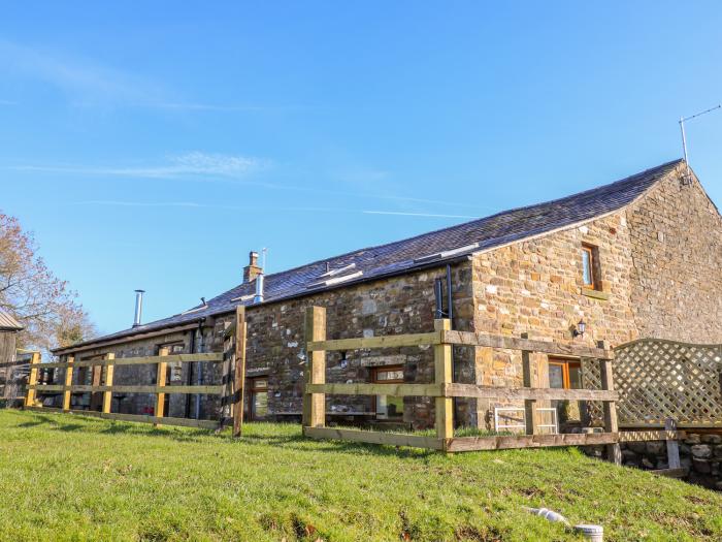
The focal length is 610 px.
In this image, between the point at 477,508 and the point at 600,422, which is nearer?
the point at 477,508

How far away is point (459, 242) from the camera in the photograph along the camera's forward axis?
592 inches

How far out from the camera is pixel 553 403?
12.2 m

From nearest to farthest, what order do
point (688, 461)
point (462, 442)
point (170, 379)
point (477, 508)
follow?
1. point (477, 508)
2. point (462, 442)
3. point (688, 461)
4. point (170, 379)

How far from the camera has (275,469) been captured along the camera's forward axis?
18.6 ft

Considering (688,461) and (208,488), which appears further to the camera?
(688,461)

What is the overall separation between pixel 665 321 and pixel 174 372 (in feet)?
47.3

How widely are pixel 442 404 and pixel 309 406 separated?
231 cm

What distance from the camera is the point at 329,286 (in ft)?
45.3

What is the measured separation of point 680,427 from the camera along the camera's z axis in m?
10.3

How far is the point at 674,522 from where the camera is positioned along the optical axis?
19.8 ft

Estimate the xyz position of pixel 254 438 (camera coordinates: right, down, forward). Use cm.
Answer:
(-144, 226, 826)

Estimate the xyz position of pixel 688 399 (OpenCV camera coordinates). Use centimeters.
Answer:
(562, 220, 1048)

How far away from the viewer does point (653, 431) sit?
33.3 ft

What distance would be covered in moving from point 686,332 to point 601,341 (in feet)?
25.7

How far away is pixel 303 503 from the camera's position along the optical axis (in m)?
4.59

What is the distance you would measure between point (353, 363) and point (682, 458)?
6357mm

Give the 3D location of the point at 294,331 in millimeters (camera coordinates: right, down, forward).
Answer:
(-1598, 1462, 14672)

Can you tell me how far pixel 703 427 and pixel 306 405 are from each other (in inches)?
261

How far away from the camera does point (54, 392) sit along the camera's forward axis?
22297mm

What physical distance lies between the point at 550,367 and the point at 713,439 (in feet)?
11.4

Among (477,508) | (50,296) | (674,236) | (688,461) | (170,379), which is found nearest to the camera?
(477,508)

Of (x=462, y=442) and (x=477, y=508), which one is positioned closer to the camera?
(x=477, y=508)
